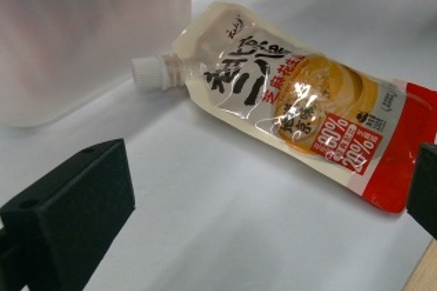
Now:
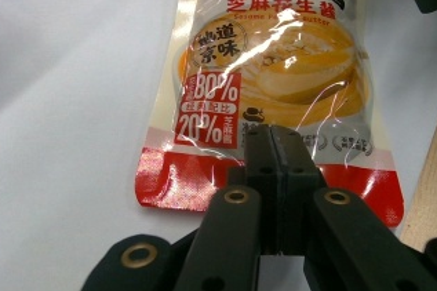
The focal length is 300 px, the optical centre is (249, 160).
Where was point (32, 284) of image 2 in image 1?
[216, 187]
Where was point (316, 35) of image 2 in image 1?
moved
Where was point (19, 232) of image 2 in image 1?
[208, 158]
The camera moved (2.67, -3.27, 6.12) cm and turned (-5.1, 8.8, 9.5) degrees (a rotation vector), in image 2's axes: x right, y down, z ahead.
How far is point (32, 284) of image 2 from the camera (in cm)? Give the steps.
Match in image 1: (216, 187)
Lens distortion: small
Without the rotation = (216, 187) rotated by (5.1, -8.8, -9.5) degrees = (172, 170)
Parallax in x = 172 - 32 = 140 px
Pixels from centre = 172 - 249 = -77 px
Depth = (focal length * move right - pixels from centre * move ahead) / parallax = (300 * 2.67 - (-77) * 6.12) / 140 = (801 - (-471.24)) / 140 = 1272.24 / 140 = 9.1 cm
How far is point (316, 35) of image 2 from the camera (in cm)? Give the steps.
Match in image 1: it moved, so can't triangulate
Depth by eye ≈ 11.9 cm
